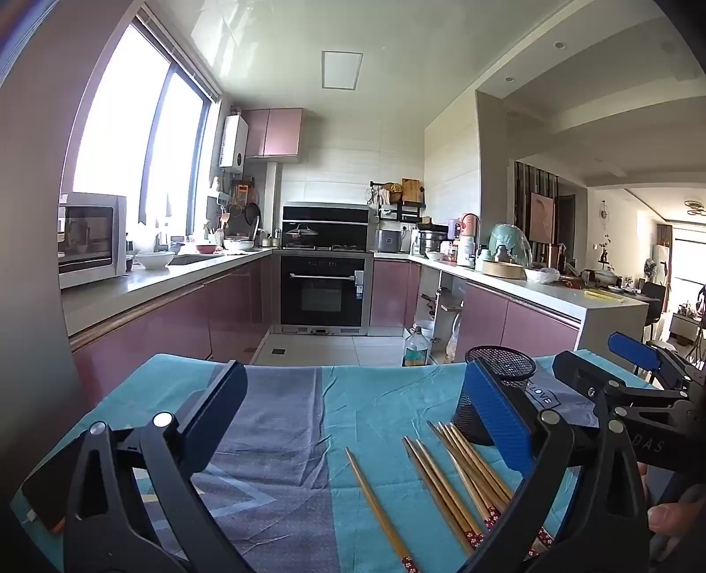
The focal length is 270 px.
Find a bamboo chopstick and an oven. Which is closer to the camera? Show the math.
Bamboo chopstick: pixel (413, 452), depth: about 24.4 cm
Oven: pixel (324, 289), depth: about 239.4 cm
Comparison: 24.4 < 239.4
Answer: bamboo chopstick
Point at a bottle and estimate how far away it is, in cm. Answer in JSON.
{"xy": [418, 347], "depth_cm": 182.6}
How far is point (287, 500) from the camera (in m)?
0.17
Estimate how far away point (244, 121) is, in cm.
211.9
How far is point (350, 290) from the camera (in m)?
2.42
